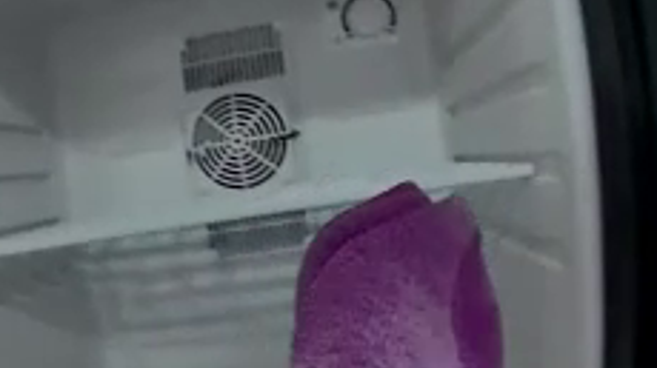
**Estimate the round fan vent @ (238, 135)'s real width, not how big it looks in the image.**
7.9 centimeters

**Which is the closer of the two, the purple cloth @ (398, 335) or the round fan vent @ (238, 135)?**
The purple cloth

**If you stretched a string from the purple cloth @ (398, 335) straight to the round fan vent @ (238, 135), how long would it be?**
28.5 centimeters

